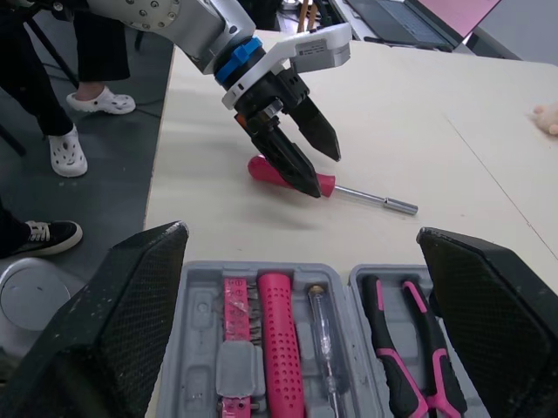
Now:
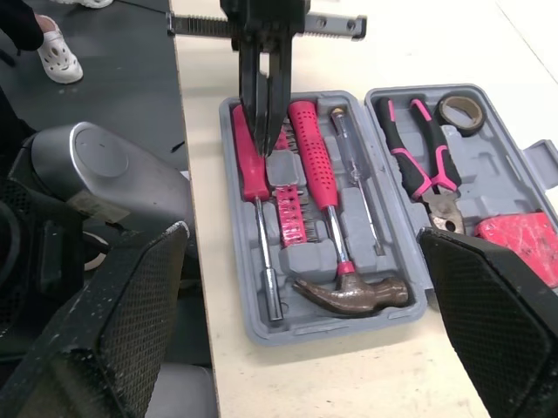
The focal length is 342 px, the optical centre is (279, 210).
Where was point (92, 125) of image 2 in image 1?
[38, 261]
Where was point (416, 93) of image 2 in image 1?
[409, 273]
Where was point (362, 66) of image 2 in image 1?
[350, 229]
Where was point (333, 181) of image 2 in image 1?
[300, 393]
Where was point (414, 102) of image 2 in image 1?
[406, 284]
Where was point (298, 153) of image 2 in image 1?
[261, 345]
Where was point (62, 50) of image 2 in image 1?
[72, 145]
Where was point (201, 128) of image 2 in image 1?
hidden
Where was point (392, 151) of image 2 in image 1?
[379, 351]
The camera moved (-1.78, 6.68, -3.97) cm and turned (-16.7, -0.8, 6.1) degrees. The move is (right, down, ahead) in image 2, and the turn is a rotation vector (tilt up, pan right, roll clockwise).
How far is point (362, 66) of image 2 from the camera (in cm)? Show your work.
In image 1: (350, 229)
Lens distortion: small
Without the rotation = (350, 229) rotated by (16.7, 0.8, -6.1) degrees = (353, 120)
Disparity in y = 120 − 66 = 54 px
Pixels from centre = 120 − 210 = -90 px
Depth = (focal length × move down − pixels from centre × move ahead) / disparity = (342 × 6.68 − (-90) × (-3.97)) / 54 = (2284.56 − 357.3) / 54 = 1927.26 / 54 = 35.7 cm
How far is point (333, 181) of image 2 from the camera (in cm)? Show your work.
In image 1: (300, 393)
Lens distortion: small
Without the rotation = (300, 393) rotated by (16.7, 0.8, -6.1) degrees = (315, 277)
Disparity in y = 277 − 181 = 96 px
Pixels from centre = 277 − 210 = 67 px
Depth = (focal length × move down − pixels from centre × move ahead) / disparity = (342 × 6.68 − 67 × (-3.97)) / 96 = (2284.56 − (-265.99)) / 96 = 2550.55 / 96 = 26.6 cm
